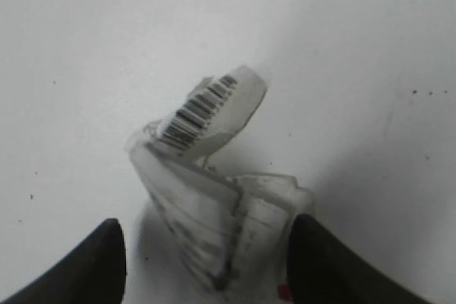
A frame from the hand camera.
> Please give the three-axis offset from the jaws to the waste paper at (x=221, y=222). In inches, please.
0.1 inches to the right / 0.8 inches up / 0.7 inches back
